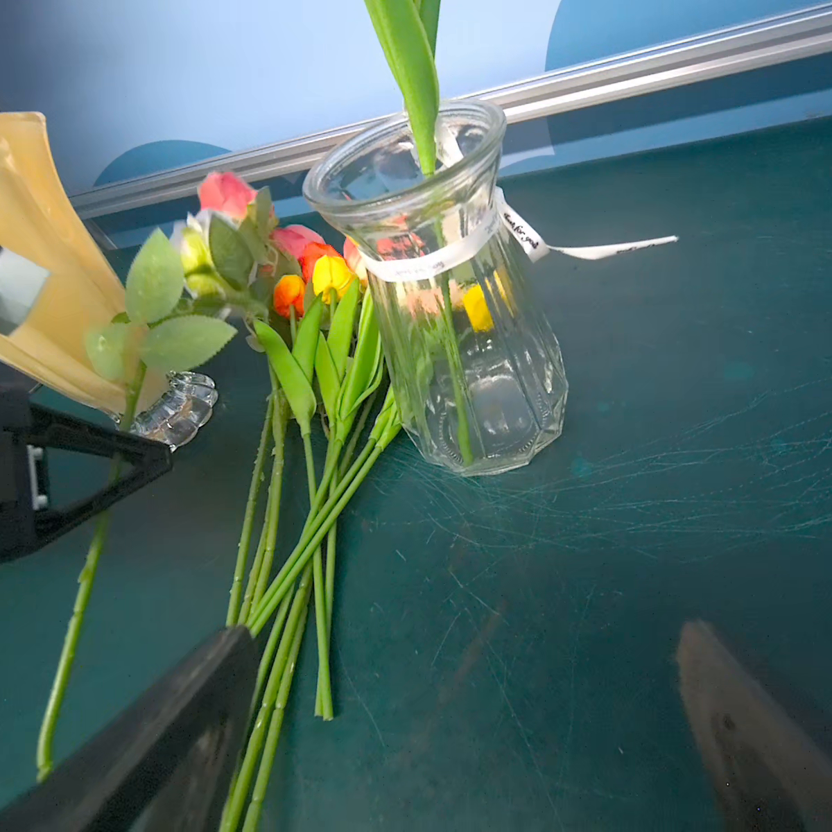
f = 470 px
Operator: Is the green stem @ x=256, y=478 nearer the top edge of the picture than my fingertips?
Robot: Yes.
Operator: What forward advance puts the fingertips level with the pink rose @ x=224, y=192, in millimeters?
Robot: Estimated 307 mm.
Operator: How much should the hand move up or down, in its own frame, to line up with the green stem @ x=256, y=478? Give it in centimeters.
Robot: It's 11.9 cm down.
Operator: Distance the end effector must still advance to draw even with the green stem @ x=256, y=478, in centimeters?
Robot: Roughly 22.2 cm ahead of the tips.
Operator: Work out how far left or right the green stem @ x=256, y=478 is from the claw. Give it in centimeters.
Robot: From here, 15.2 cm to the left.
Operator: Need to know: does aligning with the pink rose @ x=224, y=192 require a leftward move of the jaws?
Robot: Yes.
